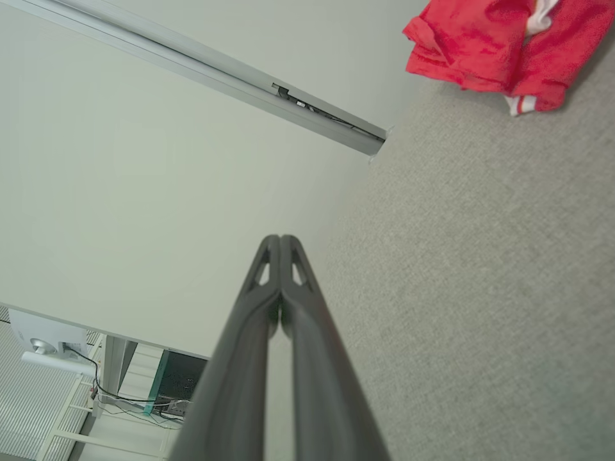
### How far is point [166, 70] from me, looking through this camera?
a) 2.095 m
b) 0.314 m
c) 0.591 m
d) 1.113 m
c

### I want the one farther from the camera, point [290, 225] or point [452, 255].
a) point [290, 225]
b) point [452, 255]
a

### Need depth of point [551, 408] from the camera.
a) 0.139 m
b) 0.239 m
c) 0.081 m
a

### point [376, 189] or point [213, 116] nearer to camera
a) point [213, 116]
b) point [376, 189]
b

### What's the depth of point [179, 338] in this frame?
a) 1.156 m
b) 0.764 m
a

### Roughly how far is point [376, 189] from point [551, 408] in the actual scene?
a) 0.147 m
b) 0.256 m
b

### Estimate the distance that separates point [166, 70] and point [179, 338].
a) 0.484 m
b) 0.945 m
b

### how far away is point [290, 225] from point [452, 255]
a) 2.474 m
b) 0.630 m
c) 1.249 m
b

